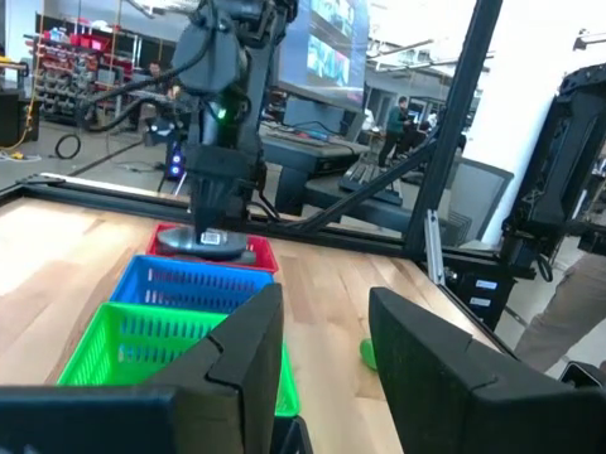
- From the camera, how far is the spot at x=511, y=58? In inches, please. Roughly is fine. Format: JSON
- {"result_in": 113}
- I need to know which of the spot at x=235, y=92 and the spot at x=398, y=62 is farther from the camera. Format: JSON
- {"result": "spot at x=398, y=62"}
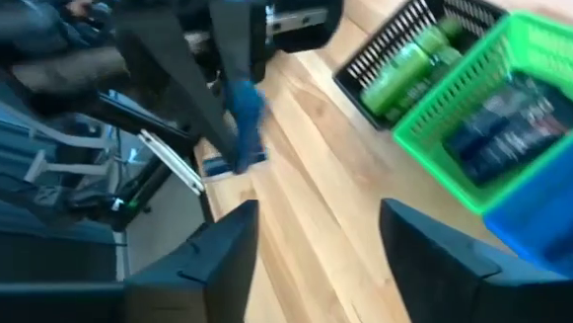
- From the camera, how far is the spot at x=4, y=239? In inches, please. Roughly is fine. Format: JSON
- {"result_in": 83}
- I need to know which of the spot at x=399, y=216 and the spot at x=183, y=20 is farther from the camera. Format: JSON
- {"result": "spot at x=183, y=20"}
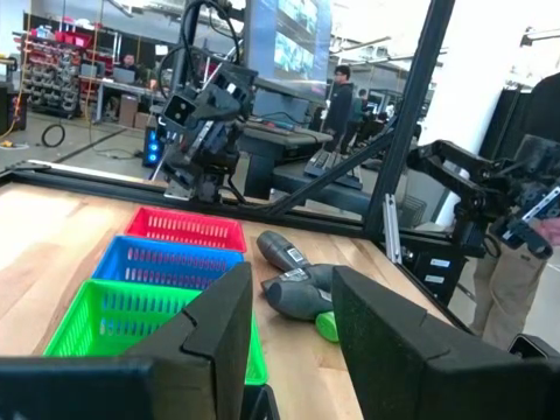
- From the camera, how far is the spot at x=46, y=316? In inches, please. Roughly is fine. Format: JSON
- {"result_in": 14}
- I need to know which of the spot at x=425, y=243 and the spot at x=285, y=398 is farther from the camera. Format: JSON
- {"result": "spot at x=425, y=243"}
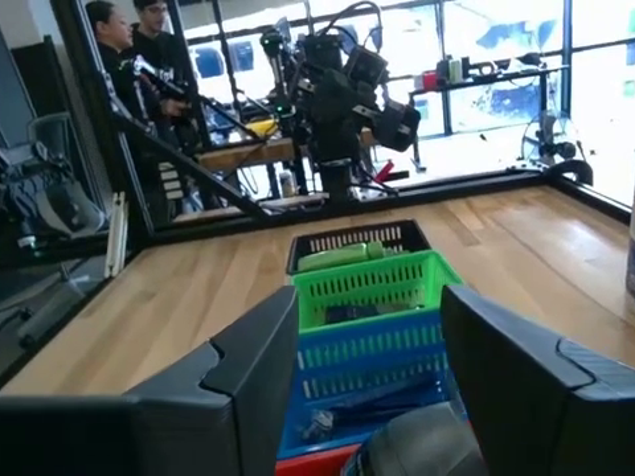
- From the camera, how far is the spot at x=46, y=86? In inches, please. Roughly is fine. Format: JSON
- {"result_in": 136}
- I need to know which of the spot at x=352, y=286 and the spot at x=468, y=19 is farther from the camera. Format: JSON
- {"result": "spot at x=468, y=19"}
